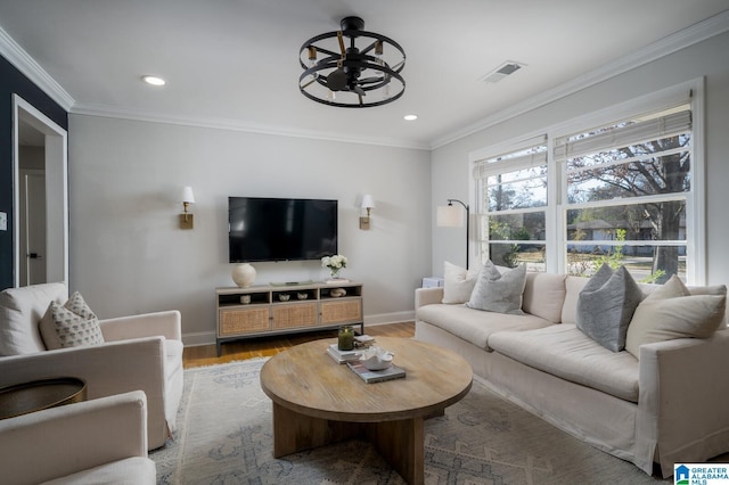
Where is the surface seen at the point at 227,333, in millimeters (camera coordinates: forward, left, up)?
(3721, 1410, -931)

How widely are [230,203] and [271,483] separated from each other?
2.99 metres

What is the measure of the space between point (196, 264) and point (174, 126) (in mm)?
1523

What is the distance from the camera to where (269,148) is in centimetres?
434

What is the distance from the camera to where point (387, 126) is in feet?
14.4

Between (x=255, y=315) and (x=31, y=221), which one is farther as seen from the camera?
(x=31, y=221)

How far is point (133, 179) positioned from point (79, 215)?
2.01ft

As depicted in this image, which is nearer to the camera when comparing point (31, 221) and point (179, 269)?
point (179, 269)

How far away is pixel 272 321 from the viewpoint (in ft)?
12.8

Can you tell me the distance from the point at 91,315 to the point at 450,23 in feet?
9.09

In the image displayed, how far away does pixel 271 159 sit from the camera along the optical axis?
4.34m

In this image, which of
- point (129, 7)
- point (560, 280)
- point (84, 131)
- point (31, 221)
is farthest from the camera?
point (31, 221)

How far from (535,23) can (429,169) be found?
2980mm

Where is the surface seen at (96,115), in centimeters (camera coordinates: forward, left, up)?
(367, 272, 129)

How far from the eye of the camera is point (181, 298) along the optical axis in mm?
3979

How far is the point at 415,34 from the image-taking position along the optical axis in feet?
7.82

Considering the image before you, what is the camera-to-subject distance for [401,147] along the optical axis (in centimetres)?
503

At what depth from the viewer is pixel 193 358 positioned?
11.8 ft

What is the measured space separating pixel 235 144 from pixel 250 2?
7.57 feet

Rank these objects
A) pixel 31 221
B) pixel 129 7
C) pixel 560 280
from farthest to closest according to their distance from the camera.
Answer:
1. pixel 31 221
2. pixel 560 280
3. pixel 129 7

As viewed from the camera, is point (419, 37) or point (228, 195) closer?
point (419, 37)

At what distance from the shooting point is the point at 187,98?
3457mm

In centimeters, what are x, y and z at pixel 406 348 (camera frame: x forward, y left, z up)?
(237, -27, -70)
